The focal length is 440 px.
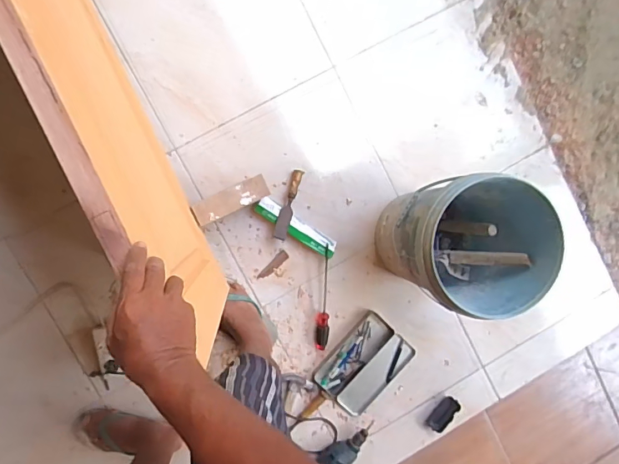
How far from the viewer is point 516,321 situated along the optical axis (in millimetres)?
1436

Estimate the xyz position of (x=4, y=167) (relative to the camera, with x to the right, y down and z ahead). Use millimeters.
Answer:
(-764, -161, 1038)

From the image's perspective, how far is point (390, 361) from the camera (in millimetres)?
1339

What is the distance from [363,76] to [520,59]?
0.502m

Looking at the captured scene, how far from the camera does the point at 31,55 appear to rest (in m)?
0.496

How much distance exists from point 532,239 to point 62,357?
3.994ft

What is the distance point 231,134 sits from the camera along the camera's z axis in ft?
3.966

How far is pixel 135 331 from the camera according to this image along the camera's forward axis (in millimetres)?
458

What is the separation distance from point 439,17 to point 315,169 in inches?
23.34

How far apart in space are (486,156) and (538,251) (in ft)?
1.413

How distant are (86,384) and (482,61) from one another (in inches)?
57.93

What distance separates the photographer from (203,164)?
1.187 metres

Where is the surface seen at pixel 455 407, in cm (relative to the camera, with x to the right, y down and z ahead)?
(42.6, 52.0, 137.1)

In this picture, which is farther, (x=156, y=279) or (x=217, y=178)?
(x=217, y=178)

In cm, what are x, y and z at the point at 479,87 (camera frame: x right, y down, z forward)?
(50.5, -43.5, 138.1)

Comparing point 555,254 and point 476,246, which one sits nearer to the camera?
point 555,254

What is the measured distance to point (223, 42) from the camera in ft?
3.958

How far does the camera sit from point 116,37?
111.5 cm

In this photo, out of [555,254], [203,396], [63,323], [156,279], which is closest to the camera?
[203,396]

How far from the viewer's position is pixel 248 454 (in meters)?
0.395

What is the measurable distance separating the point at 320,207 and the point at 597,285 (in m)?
0.951

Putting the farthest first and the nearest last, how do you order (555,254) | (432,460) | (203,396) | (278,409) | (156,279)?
(432,460) → (555,254) → (278,409) → (156,279) → (203,396)

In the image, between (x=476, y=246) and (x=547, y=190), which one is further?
(x=547, y=190)
